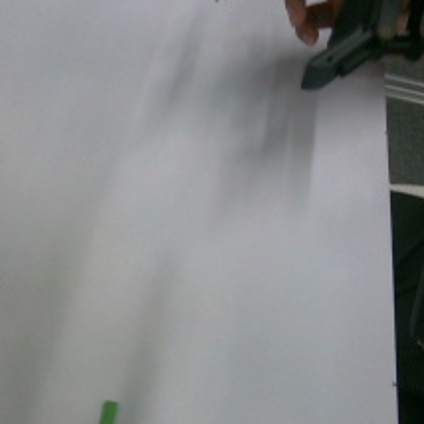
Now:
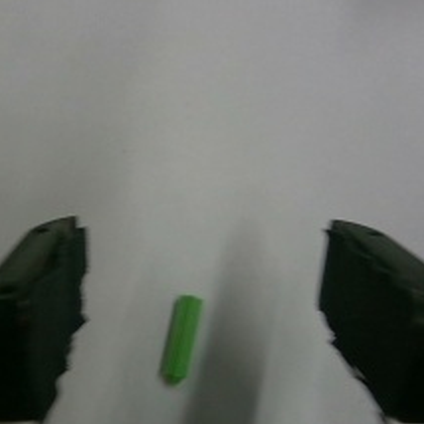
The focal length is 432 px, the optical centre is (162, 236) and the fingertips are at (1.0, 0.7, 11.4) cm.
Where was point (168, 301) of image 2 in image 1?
[100, 403]
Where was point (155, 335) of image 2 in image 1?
out of view
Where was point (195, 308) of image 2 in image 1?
[114, 407]
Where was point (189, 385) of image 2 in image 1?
out of view
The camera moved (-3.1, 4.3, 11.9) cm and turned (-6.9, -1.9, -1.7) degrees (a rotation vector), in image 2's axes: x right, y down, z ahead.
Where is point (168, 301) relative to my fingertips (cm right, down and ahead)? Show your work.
Match in image 1: (100, 403)
Lens distortion: small
Without the rotation = (100, 403) rotated by (6.9, 1.9, 1.7) degrees = (113, 343)
Shift in x = 113 - 168 = -55 px
Pixels from centre = 113 - 162 = -49 px
Depth = (focal length * move right - pixels from centre * move ahead) / shift = (432 * (-3.1) - (-49) * 11.9) / (-55) = (-1339.2 - (-583.1)) / (-55) = -756.1 / (-55) = 13.7 cm
Right of the camera = (x - centre x) * depth / focal length = (168 - 162) * 13.7 / 432 = 0.2 cm
Down from the camera = (y - centre y) * depth / focal length = (301 - 236) * 13.7 / 432 = 2.1 cm
Offset = (right, down, depth) - fingertips = (0.2, 2.1, 13.7) - (1.0, 0.7, 11.4) = (-0.8, 1.4, 2.3) cm
Between the fingers? no
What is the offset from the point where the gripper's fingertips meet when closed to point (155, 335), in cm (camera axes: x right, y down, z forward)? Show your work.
Match in image 1: out of view, so can't triangulate
Estimated depth ~ 12.9 cm
Right of the camera = (x - centre x) * depth / focal length = (155 - 162) * 12.9 / 432 = -0.2 cm
Down from the camera = (y - centre y) * depth / focal length = (335 - 236) * 12.9 / 432 = 3.0 cm
Offset = (right, down, depth) - fingertips = (-0.2, 3.0, 12.9) - (1.0, 0.7, 11.4) = (-1.2, 2.3, 1.5) cm
Between the fingers? no
